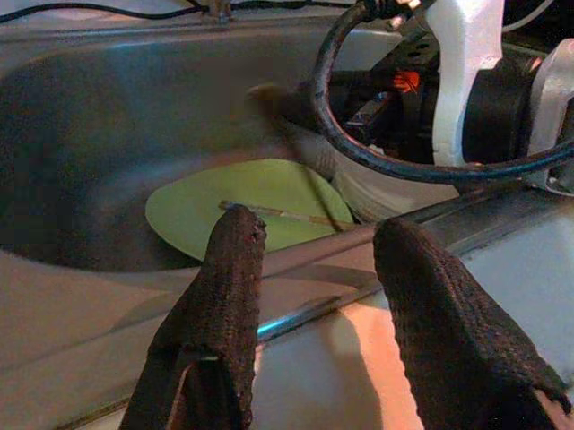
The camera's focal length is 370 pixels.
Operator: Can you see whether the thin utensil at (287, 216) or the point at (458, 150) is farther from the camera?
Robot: The thin utensil at (287, 216)
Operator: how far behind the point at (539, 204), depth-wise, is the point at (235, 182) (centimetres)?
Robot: Approximately 30.4 cm
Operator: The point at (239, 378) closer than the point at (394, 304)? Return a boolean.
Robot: True
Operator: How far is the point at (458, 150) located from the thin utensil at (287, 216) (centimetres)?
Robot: Approximately 29.2 cm
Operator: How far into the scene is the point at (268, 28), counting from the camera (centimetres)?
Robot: Approximately 44.4 cm
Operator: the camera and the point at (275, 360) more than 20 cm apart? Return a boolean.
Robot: False
